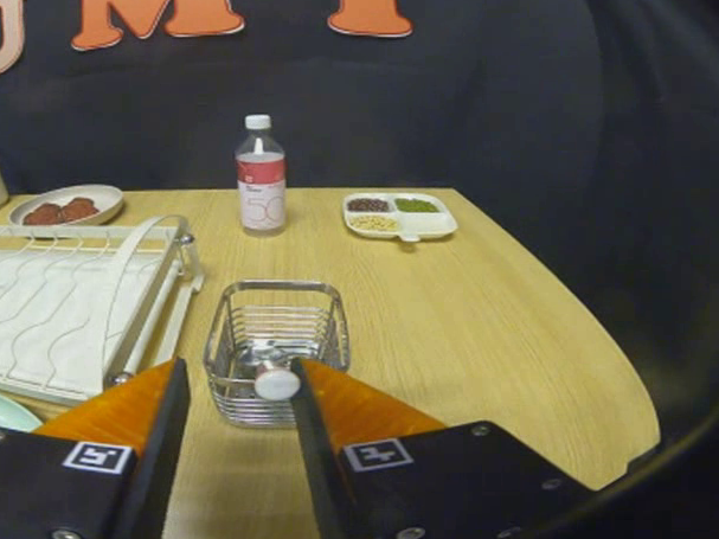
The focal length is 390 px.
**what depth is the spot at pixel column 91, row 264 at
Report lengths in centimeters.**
Roughly 37.1 cm.

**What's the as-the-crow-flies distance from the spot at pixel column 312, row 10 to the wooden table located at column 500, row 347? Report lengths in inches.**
Looks like 26.9 in.

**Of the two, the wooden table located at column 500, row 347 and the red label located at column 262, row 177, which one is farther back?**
The red label, I'd say.

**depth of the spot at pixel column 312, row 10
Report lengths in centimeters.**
The camera is 56.2 cm from the spot at pixel column 312, row 10.

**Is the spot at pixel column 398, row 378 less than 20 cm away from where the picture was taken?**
No

